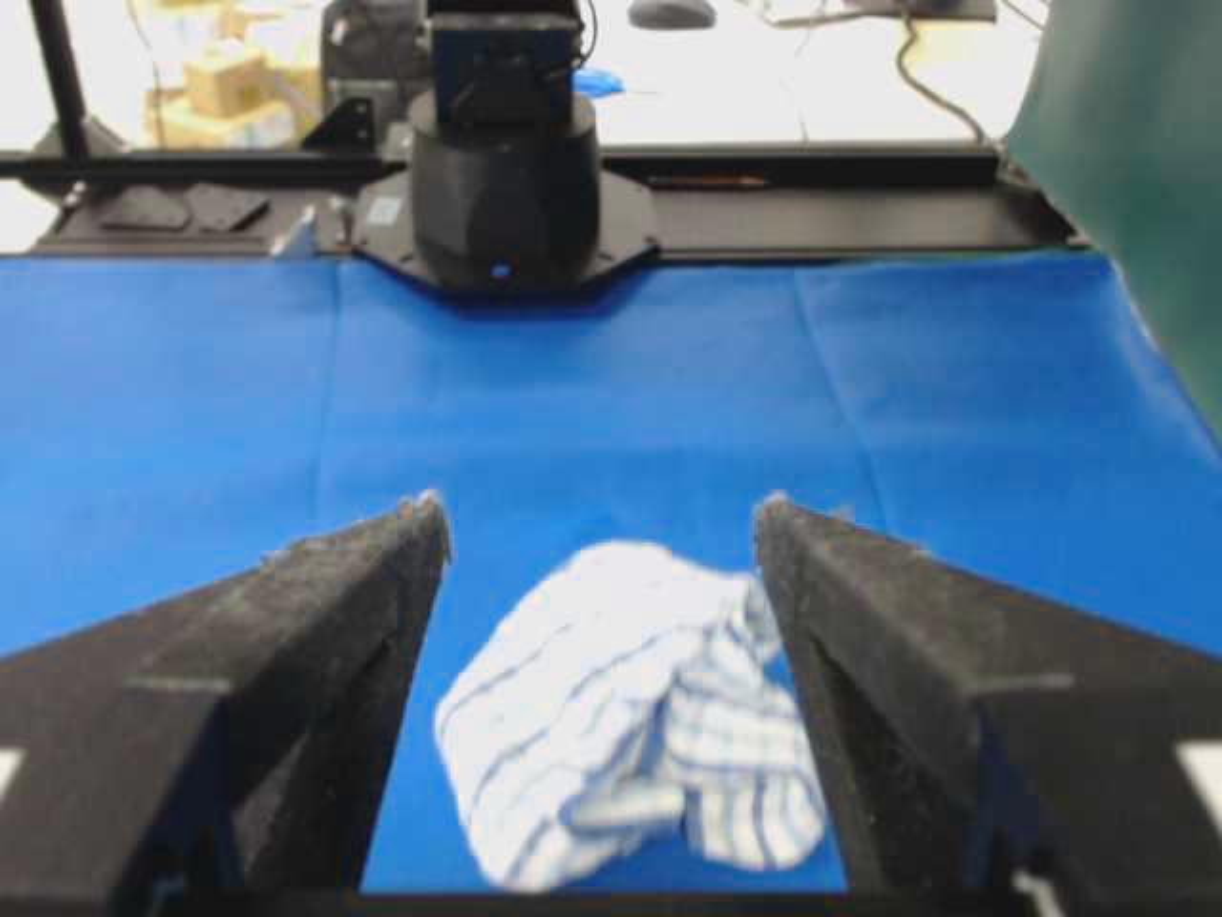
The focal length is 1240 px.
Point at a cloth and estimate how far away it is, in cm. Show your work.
Position in the image: (617, 715)
Endpoints: (449, 773), (773, 684)
Size in the image = √((773 - 449)² + (773 - 684)²) = 336 px
Physical size ≈ 12.2 cm
Distance = focal length × physical size / size in the image = 1240 × 12.2 / 336 = 45.0 cm
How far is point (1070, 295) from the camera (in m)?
0.840
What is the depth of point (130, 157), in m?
0.925
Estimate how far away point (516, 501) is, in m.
0.627
